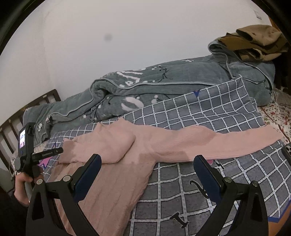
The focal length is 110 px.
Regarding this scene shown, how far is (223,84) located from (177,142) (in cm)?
27.8

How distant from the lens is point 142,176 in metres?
0.207

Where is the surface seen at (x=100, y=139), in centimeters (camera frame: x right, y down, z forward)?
(-17.1, 5.8, 37.7)

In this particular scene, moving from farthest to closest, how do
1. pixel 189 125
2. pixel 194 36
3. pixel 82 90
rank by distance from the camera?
pixel 82 90 > pixel 194 36 > pixel 189 125

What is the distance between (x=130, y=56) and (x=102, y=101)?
45.6 centimetres

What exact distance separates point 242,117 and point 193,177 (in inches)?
10.70

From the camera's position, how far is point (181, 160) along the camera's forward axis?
8.55 inches

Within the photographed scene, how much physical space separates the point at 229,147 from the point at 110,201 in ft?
0.890

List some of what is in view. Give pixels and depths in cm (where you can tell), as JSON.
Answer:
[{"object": "rumpled grey-green quilt", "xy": [163, 85], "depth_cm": 42.5}, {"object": "wooden headboard", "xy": [20, 112]}, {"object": "sweater", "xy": [116, 174], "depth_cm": 22.6}, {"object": "phone", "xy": [287, 154]}]

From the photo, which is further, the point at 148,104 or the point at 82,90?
the point at 82,90

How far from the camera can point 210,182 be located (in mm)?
69

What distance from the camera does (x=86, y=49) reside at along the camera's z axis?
706mm

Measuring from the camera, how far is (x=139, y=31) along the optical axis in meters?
0.605

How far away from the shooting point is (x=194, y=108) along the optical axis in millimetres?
371

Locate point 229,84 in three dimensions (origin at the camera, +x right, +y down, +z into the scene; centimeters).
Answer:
(29.3, -14.2, 30.7)

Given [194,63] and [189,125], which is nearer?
[189,125]

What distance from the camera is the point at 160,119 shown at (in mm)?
395

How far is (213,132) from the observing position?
23.7cm
